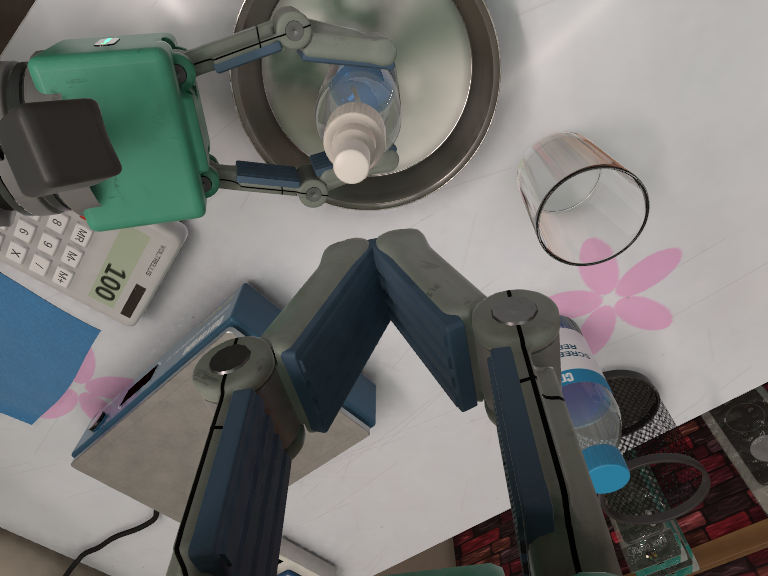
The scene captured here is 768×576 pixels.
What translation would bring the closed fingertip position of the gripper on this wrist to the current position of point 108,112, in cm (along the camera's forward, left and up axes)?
(8.0, 10.7, 7.0)

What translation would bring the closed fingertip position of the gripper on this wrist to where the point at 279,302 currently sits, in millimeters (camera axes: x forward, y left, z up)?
(299, 84, -11)

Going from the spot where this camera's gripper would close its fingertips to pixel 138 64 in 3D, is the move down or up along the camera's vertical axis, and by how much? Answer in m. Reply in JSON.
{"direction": "up", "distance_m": 0.086}

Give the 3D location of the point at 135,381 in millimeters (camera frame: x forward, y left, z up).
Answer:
(455, 214, -81)

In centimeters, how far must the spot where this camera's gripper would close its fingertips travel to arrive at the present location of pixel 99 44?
17.0

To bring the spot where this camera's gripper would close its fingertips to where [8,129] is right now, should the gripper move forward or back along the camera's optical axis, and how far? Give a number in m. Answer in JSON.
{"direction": "forward", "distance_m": 0.025}

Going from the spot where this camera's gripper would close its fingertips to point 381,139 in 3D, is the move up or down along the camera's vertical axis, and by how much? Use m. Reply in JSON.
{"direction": "up", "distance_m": 0.060}

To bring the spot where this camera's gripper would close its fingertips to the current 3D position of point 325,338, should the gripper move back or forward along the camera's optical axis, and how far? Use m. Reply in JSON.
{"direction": "back", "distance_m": 0.023}

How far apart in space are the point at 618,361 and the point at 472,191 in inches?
8.42

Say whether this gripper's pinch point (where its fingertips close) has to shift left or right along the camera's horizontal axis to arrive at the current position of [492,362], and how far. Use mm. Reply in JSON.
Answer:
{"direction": "right", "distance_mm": 18}

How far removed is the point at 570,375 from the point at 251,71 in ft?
0.94

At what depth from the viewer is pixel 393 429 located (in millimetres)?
510

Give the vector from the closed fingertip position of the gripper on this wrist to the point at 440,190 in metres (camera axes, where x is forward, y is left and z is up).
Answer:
(0.246, -0.040, 0.070)

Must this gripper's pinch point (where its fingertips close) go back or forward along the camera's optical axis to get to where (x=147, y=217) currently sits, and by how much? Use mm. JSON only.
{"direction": "forward", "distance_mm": 105}

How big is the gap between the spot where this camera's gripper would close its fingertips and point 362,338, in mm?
14

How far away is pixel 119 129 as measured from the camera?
21.1 centimetres

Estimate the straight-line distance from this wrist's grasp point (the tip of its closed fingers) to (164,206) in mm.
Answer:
146

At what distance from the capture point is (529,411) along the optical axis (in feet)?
0.24

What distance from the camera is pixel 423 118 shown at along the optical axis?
1.092 feet

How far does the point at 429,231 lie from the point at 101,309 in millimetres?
259
